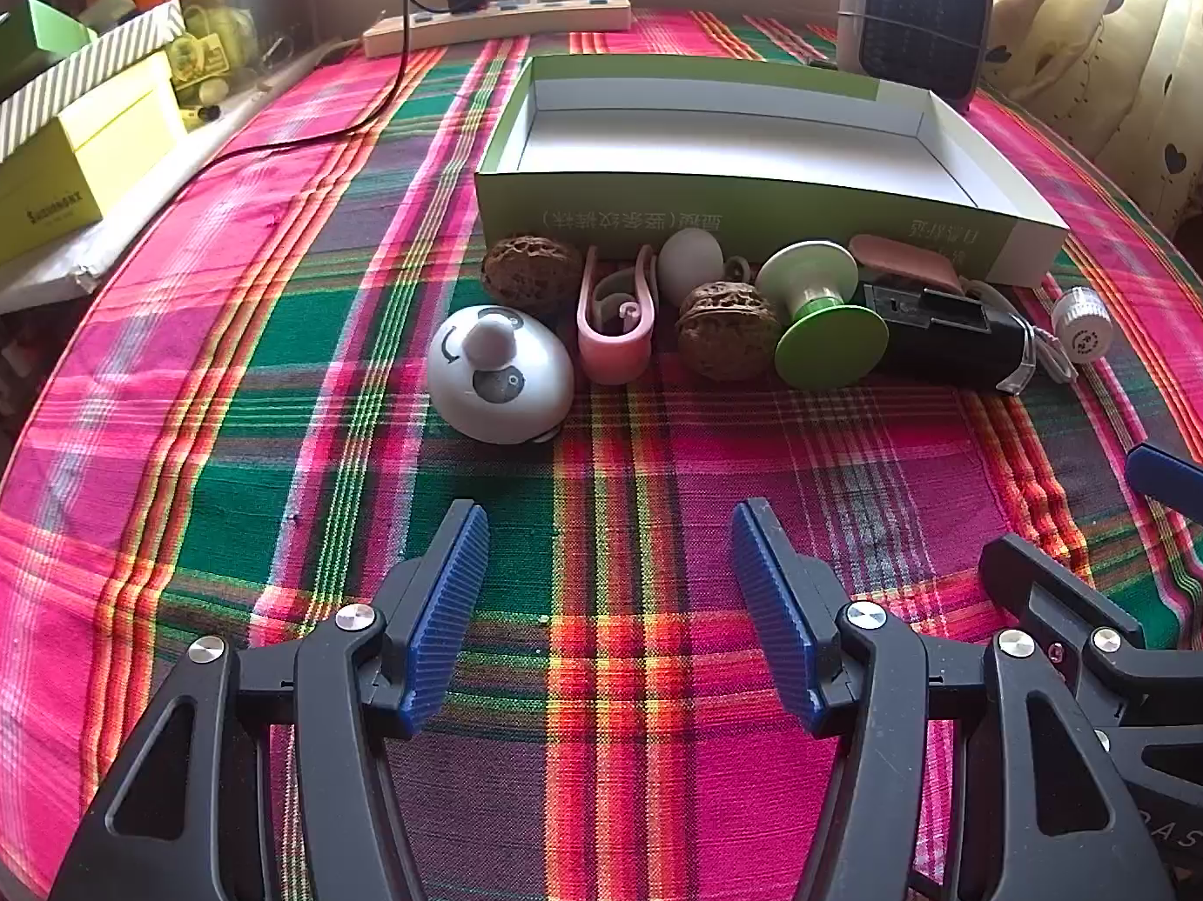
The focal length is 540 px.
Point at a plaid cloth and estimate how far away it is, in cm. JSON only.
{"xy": [233, 450], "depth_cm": 13.7}
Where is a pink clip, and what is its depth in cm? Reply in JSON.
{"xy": [615, 359], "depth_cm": 14.5}
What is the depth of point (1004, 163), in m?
0.195
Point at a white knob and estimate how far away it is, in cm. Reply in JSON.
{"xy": [489, 343], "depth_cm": 13.1}
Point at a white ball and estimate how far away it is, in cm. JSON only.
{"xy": [688, 261], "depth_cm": 15.7}
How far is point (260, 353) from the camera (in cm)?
16.3
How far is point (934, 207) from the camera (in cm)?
16.0
